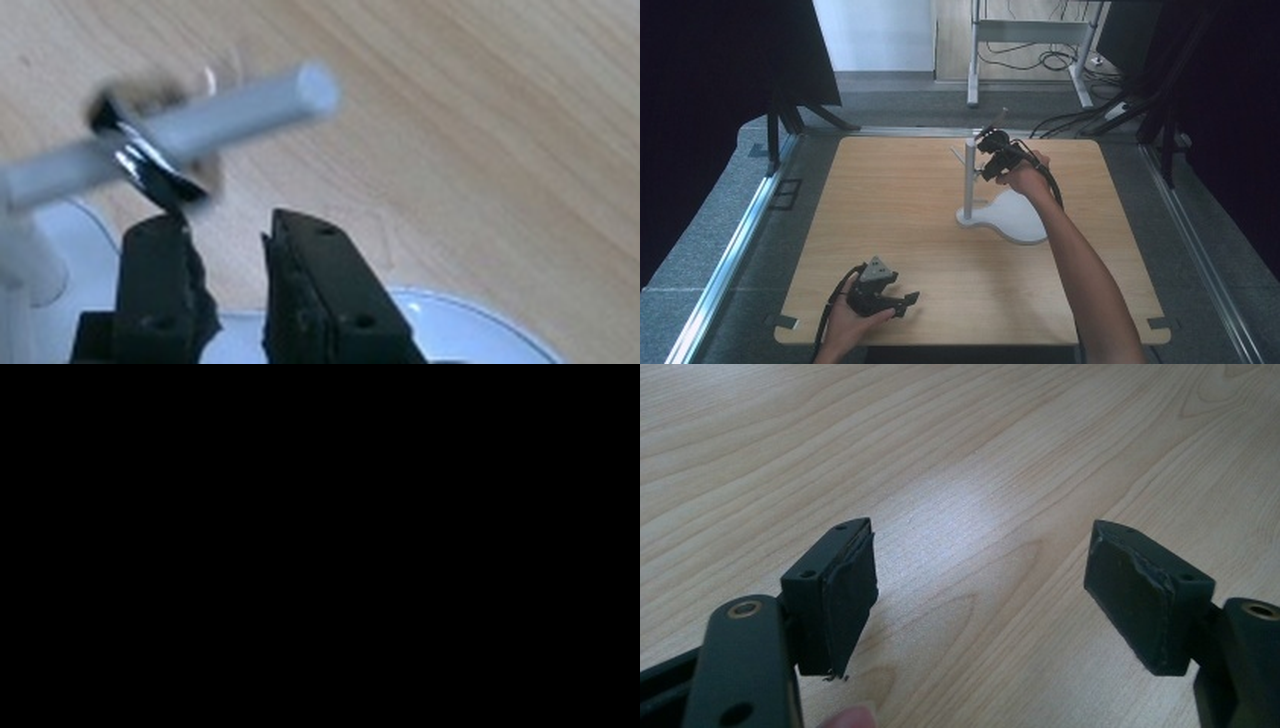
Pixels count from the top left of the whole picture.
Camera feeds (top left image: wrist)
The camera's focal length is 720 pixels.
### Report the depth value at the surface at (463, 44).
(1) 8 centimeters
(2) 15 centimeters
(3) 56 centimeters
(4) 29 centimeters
(4) 29 centimeters

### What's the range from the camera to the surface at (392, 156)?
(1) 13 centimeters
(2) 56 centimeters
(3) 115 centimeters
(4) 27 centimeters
(4) 27 centimeters

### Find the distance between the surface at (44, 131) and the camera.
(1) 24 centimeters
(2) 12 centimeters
(1) 24 centimeters

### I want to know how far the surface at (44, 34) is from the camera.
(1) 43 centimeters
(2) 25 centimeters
(2) 25 centimeters

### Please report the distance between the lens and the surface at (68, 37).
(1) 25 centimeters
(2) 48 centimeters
(1) 25 centimeters

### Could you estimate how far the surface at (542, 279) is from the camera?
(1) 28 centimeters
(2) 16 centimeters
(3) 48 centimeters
(1) 28 centimeters

